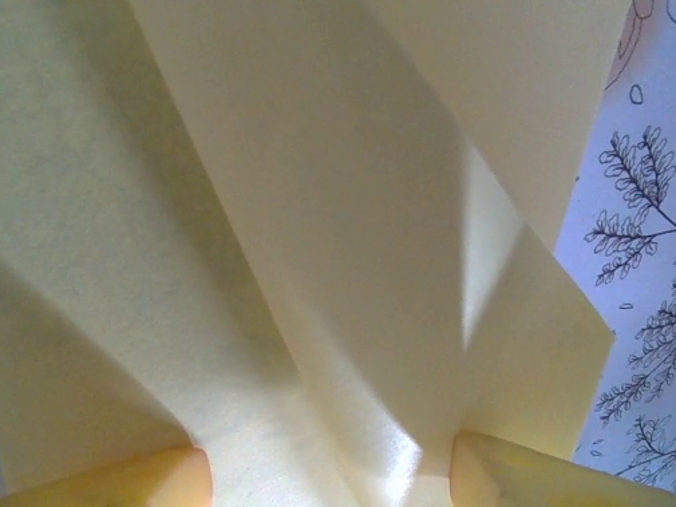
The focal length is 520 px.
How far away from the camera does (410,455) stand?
0.102 metres

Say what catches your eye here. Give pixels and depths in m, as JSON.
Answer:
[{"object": "folded layers", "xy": [284, 218], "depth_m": 0.077}]

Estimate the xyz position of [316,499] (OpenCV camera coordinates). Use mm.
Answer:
(-4, 51, 105)

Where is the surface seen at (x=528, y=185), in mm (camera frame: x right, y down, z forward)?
(34, -12, 97)

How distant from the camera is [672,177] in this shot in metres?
0.115

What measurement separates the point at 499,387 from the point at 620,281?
0.042 m

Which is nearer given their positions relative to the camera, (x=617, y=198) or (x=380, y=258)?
(x=380, y=258)

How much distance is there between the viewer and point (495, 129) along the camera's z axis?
89 mm

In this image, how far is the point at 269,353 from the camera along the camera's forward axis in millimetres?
87

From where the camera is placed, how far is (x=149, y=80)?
0.210 feet

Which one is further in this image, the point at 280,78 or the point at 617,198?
the point at 617,198

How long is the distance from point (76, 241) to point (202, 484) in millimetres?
50

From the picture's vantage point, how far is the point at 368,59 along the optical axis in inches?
2.93

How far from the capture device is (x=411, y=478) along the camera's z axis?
0.105 m

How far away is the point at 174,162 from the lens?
0.226 ft

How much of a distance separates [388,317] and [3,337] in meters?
0.058
